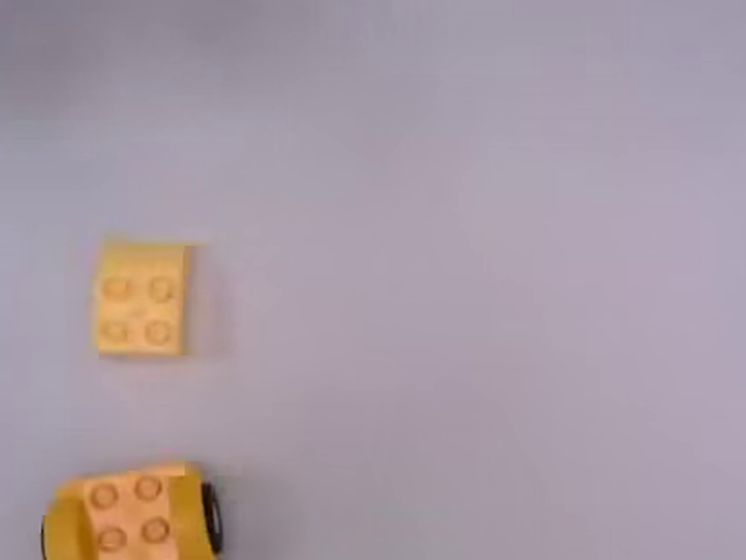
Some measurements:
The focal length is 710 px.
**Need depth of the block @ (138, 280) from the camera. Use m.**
0.263 m.

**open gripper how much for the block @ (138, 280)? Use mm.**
33 mm.

